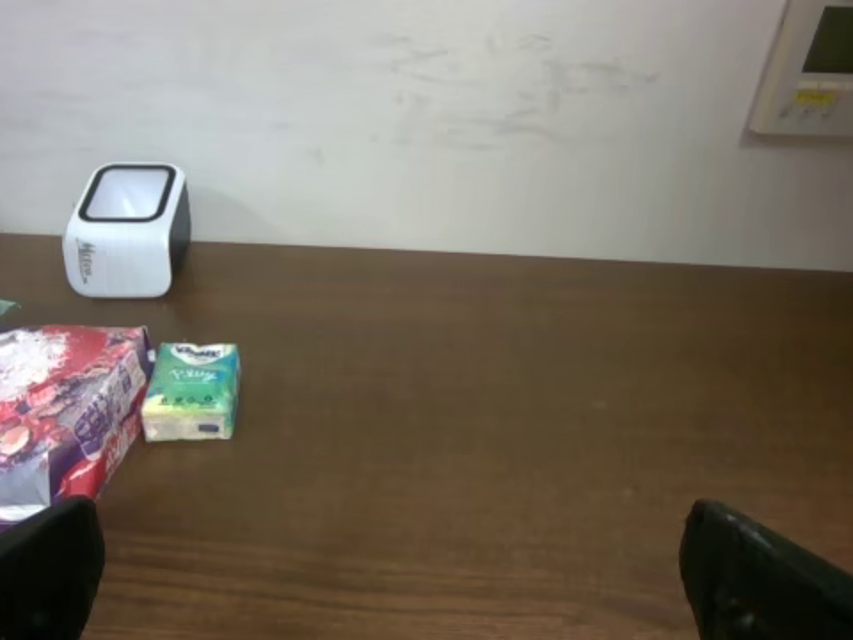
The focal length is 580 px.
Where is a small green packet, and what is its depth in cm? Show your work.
Pixel: (191, 393)
Opposite edges: (148, 392), (237, 392)
Apparent size = 237 - 148 = 89 px
Real size ~ 5.2 cm
Depth = focal length * real size / apparent size = 580 * 5.2 / 89 = 33.9 cm
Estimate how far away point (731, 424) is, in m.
0.398
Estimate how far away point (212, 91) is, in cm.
56.5
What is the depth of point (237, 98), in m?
0.568
